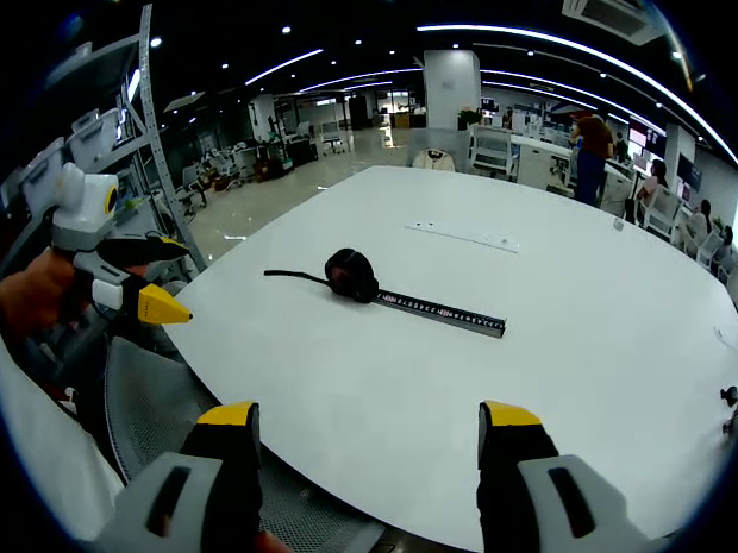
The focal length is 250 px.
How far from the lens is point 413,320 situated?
0.398 meters

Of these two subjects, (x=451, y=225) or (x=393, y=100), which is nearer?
(x=451, y=225)

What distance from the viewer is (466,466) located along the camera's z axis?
209mm

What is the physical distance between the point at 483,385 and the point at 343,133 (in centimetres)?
636.3

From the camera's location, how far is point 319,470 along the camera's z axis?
8.90 inches

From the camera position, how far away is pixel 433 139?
155.1cm

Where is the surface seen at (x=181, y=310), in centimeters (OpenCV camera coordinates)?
(-15.2, 2.6, 16.2)

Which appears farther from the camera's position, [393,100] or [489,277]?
[393,100]

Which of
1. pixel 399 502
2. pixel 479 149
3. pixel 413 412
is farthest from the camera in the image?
pixel 479 149

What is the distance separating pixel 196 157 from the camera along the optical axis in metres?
4.295

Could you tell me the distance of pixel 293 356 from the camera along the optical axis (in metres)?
0.365

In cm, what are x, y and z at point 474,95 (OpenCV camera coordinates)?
(222.0, -391.5, 403.1)

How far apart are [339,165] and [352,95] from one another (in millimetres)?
2637

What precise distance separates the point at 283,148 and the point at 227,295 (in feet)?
16.001

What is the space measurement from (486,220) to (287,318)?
574 millimetres

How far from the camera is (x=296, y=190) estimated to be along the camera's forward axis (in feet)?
11.255

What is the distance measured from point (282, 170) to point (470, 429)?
4.981 metres

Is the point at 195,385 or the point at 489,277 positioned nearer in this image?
the point at 195,385

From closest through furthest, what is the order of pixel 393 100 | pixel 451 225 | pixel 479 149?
pixel 451 225 → pixel 479 149 → pixel 393 100

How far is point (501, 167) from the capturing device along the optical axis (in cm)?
240.1

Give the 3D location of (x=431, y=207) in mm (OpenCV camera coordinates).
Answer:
(191, -213, 738)

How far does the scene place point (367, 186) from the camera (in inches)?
37.56

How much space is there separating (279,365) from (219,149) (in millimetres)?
6305
